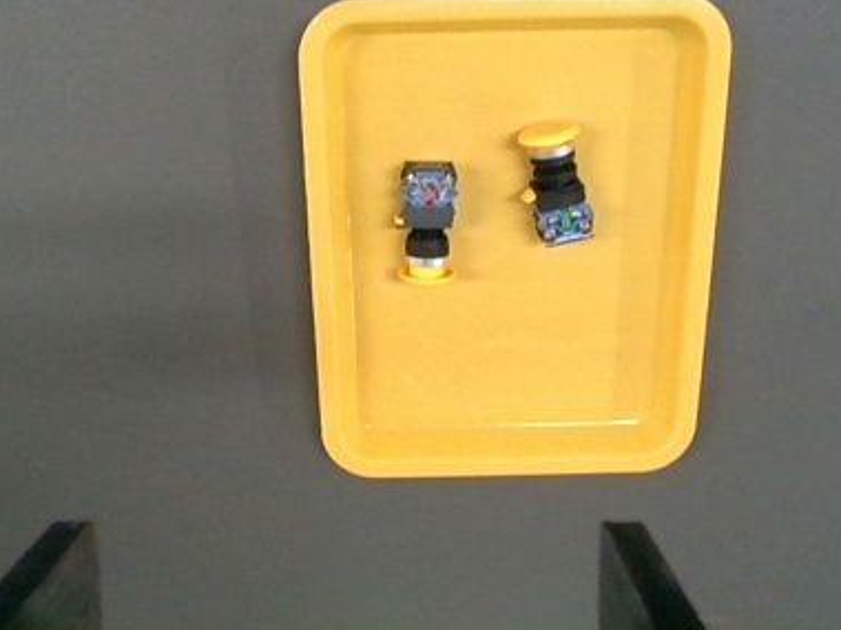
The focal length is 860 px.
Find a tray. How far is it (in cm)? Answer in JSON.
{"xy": [552, 359], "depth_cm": 61.9}
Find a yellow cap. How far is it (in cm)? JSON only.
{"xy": [543, 135], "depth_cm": 53.6}
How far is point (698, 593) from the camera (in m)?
0.683
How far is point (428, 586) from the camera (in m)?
0.685
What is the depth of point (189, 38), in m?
0.554
